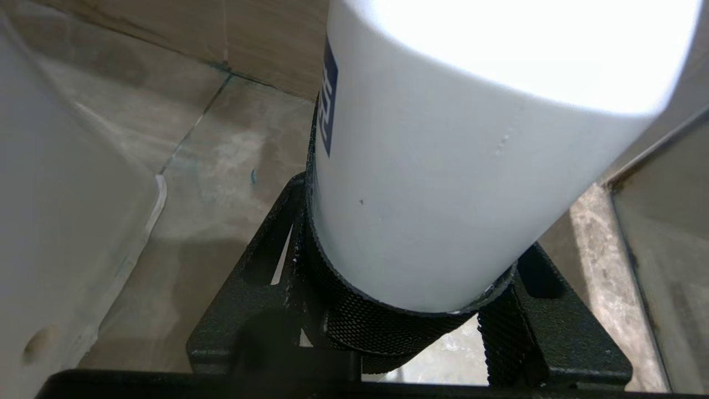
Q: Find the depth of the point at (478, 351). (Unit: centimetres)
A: It's roughly 27.6 centimetres from the lens.
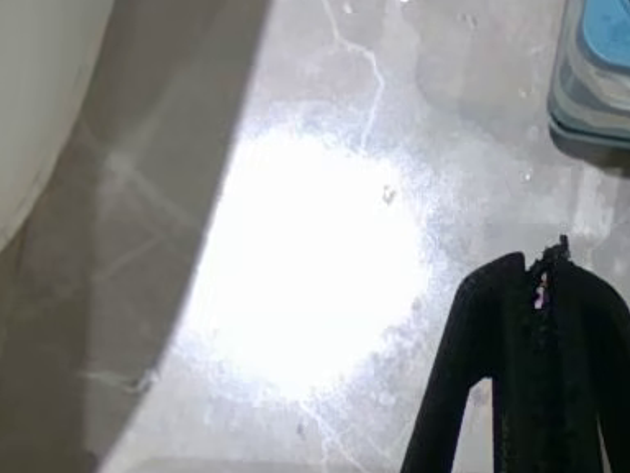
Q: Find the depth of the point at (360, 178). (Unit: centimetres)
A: It's roughly 58.6 centimetres from the lens.
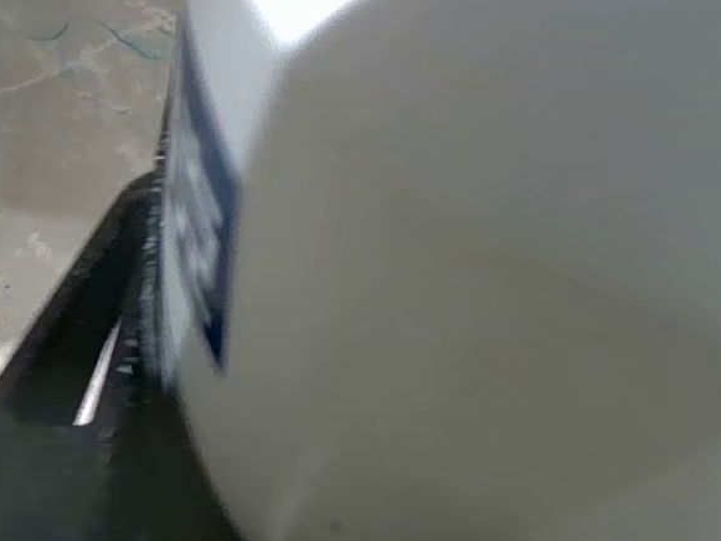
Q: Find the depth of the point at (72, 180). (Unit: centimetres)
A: It's roughly 29.4 centimetres from the lens.
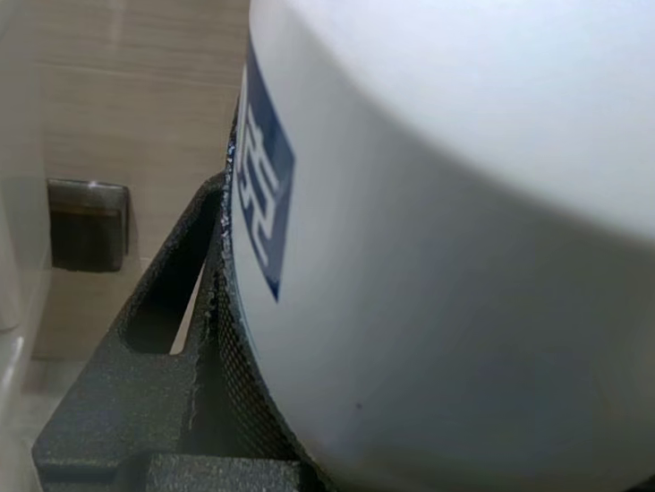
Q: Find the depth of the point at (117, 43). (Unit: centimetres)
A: It's roughly 58.9 centimetres from the lens.
